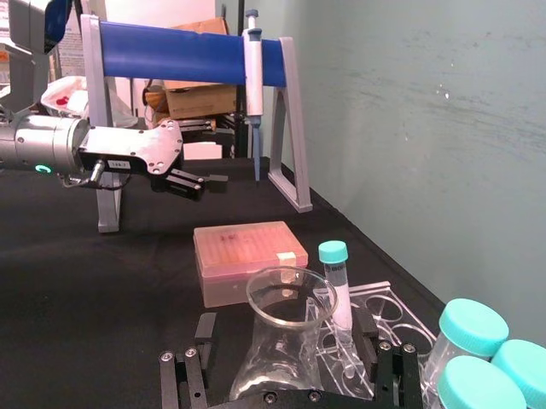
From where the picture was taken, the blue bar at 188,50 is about 472mm away.
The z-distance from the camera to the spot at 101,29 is 432mm.
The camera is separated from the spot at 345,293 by 263mm.
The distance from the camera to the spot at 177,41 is 465mm.
